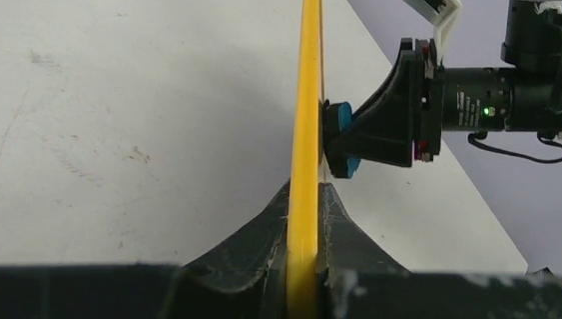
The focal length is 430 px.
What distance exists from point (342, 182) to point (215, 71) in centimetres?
18.6

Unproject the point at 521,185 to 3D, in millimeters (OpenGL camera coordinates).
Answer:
(431, -47, -733)

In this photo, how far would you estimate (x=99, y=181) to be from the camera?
30.9 centimetres

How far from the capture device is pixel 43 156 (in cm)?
29.5

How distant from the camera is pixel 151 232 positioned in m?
0.314

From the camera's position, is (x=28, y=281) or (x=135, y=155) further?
(x=135, y=155)

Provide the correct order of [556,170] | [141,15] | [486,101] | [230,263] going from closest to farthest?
[230,263] → [486,101] → [141,15] → [556,170]

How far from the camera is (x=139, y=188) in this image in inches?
12.84

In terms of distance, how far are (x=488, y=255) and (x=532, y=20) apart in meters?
0.436

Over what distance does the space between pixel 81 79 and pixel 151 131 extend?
64 millimetres

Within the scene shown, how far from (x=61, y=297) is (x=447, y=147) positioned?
81.0 centimetres

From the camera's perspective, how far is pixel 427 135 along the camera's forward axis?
35.6cm

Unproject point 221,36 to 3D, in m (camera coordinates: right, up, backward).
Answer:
(-0.066, 0.139, -0.493)

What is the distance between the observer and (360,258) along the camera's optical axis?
0.267 feet

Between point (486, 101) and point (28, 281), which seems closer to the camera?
point (28, 281)

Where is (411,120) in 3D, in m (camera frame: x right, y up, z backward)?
(0.111, 0.033, -0.354)

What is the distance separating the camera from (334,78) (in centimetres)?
62.1

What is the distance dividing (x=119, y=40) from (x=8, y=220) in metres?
0.189

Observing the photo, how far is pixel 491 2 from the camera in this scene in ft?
2.295

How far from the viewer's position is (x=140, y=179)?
0.331 metres

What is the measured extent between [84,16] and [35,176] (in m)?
0.163

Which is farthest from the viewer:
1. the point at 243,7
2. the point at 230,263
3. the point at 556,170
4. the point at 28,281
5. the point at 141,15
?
the point at 556,170
